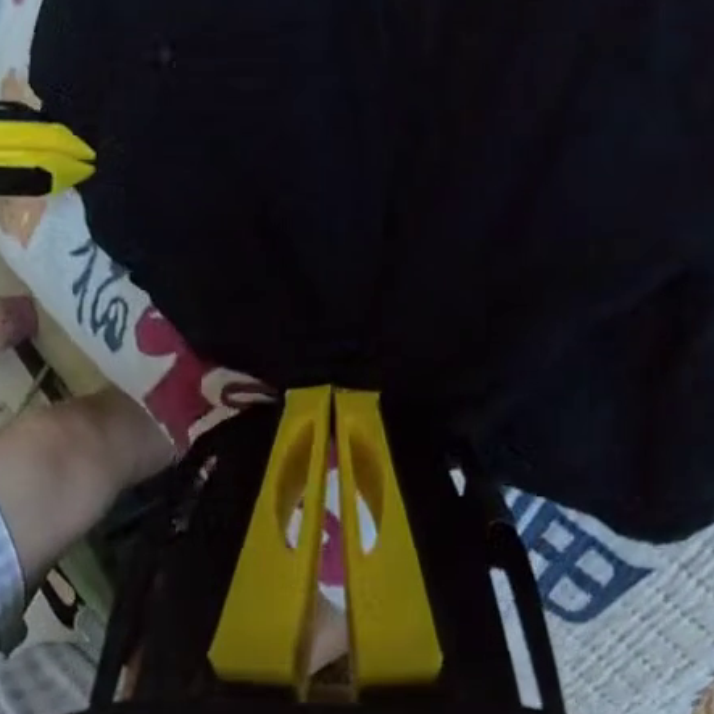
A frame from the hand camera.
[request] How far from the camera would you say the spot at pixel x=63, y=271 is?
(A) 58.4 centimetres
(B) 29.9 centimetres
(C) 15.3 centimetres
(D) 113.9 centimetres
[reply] (B) 29.9 centimetres
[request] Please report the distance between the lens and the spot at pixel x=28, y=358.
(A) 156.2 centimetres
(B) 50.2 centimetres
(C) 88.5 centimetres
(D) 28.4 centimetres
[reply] (A) 156.2 centimetres
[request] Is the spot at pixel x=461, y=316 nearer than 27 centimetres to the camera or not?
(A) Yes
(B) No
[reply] (A) Yes
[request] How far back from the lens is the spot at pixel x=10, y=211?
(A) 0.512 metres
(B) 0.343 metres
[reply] (B) 0.343 metres
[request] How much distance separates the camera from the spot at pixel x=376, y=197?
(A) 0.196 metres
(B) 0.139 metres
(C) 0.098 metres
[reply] (B) 0.139 metres
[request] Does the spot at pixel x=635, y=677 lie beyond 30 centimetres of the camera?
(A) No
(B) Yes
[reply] (A) No
